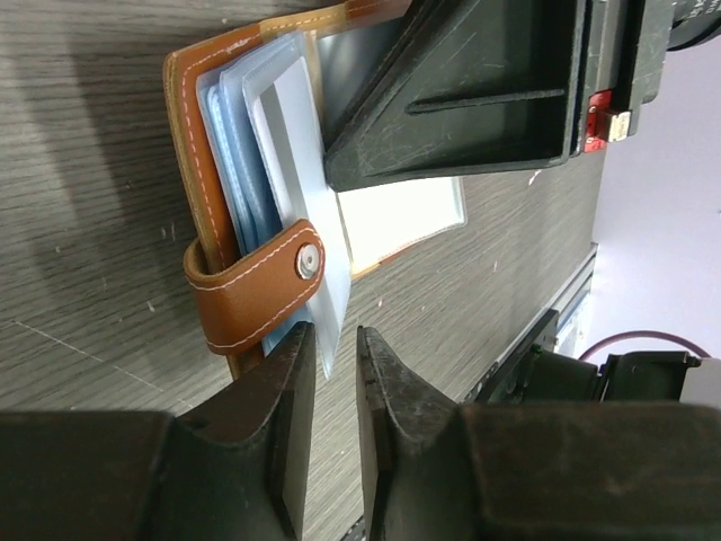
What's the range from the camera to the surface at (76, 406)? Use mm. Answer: Approximately 126 mm.
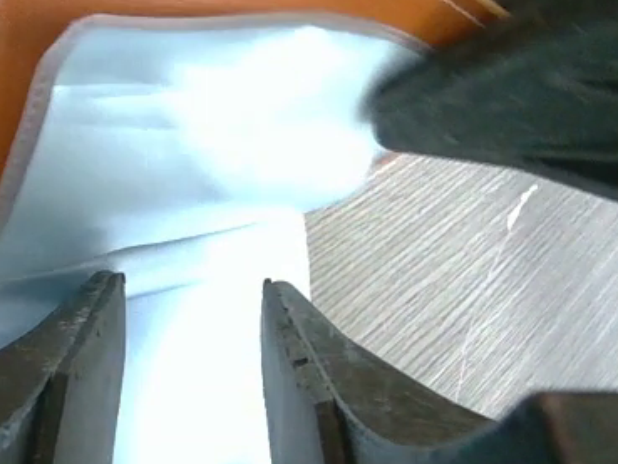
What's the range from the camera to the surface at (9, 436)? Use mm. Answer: Approximately 67 mm.
